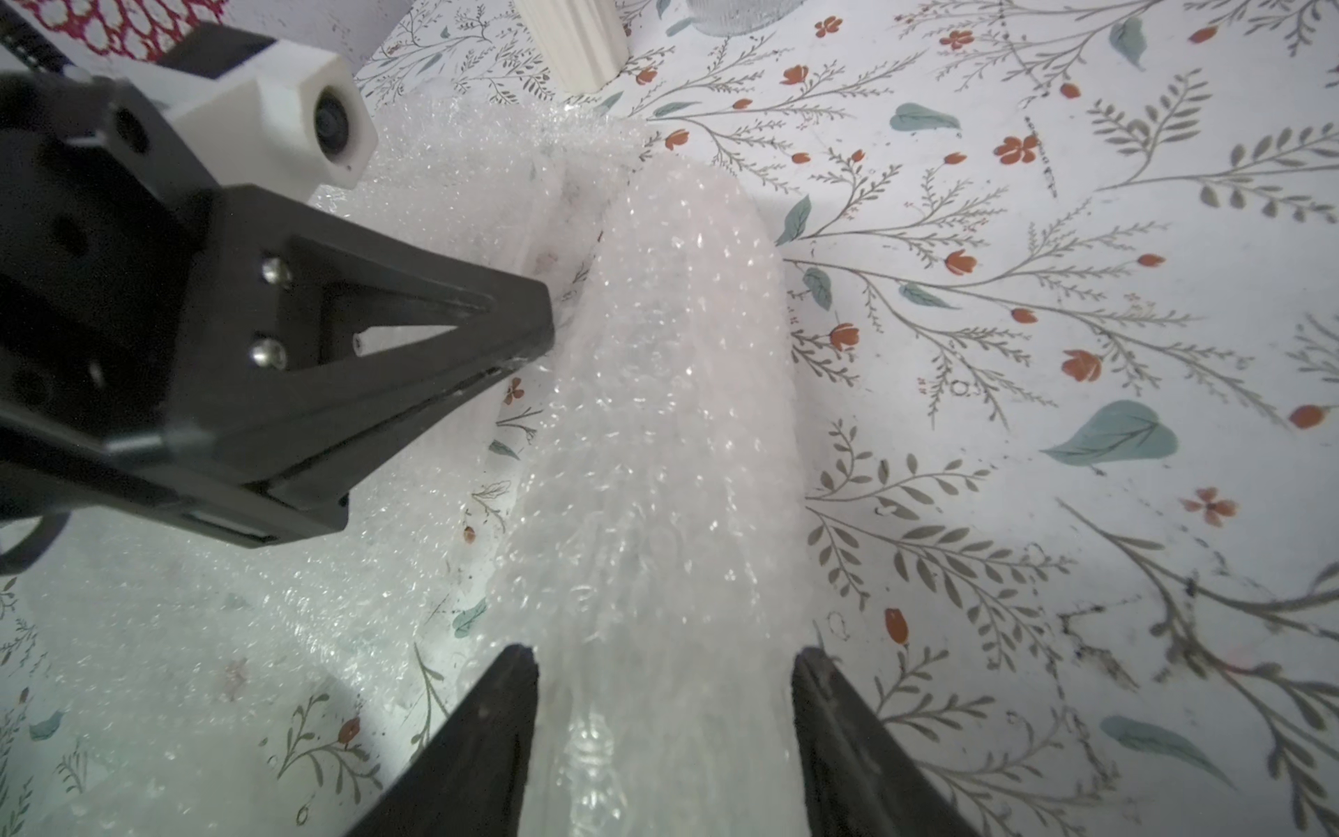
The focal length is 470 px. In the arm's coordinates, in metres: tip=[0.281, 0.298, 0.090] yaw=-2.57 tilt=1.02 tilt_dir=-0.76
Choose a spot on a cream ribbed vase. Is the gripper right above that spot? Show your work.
Cream ribbed vase: at (579, 36)
Spot straight below the gripper: (744, 685)
Offset right in the picture ≈ -0.073 m
Offset up in the picture ≈ 0.343 m
Picture right, in the arm's axes = (cos(yaw), sin(yaw)) = (cos(-2.57), sin(-2.57)) = (-0.841, -0.541)
Picture up, in the arm's axes = (-sin(yaw), cos(yaw)) = (0.541, -0.841)
Move = offset right × picture right + offset up × picture up = -0.073 × (-0.841, -0.541) + 0.343 × (0.541, -0.841) = (0.247, -0.249) m
Target = tip + move = (0.281, 0.298) + (0.247, -0.249) = (0.528, 0.049) m
Length of the move = √(0.247² + (-0.249)²) = 0.351 m
Lined up (within 0.02 m)? 0.351 ≥ 0.02, so no
